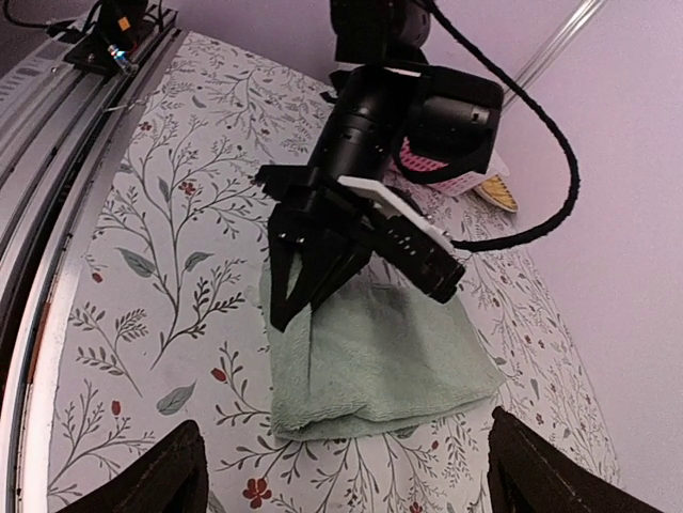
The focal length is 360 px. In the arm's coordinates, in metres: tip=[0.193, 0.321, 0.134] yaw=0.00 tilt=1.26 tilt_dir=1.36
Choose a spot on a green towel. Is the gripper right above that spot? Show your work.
Green towel: at (387, 358)
Spot straight below the gripper: (226, 482)
Offset right in the picture ~ 0.112 m
Offset up in the picture ~ 0.106 m
Picture right, in the arm's axes = (cos(yaw), sin(yaw)) = (cos(0.00), sin(0.00)) = (1.000, 0.000)
Picture up, in the arm's axes = (-sin(yaw), cos(yaw)) = (0.000, 1.000)
Move = offset right * picture right + offset up * picture up = 0.112 * (1.000, 0.000) + 0.106 * (0.000, 1.000) = (0.112, 0.106) m
Goal = tip + move = (0.193, 0.321) + (0.112, 0.106) = (0.305, 0.427) m
Distance to move = sqrt(0.112**2 + 0.106**2) = 0.154 m
Lined up (within 0.02 m)? 0.154 >= 0.02, so no
